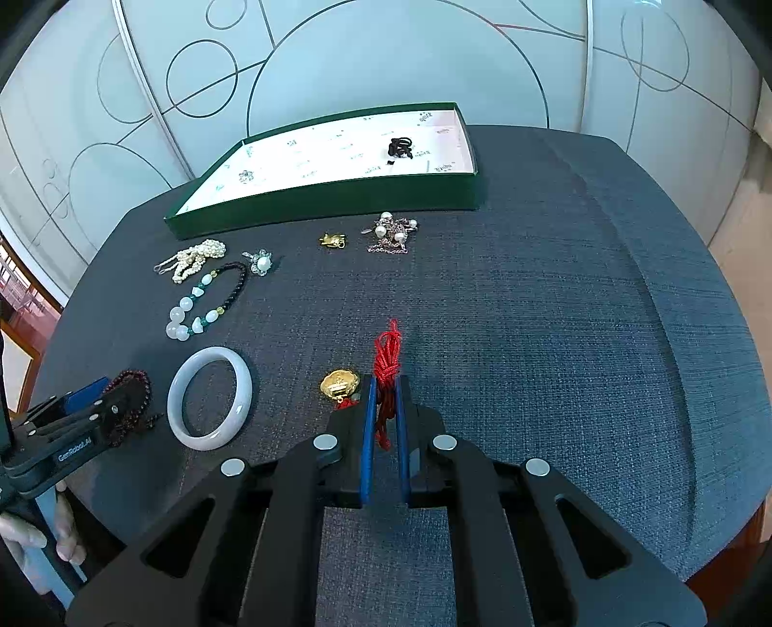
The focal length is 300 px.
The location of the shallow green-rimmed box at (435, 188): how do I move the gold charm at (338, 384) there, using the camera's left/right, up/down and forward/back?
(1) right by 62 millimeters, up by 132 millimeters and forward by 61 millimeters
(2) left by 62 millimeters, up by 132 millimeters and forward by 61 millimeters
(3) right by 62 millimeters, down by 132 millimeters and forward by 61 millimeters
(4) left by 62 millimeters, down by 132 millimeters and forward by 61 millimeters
1

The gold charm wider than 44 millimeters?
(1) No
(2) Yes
1

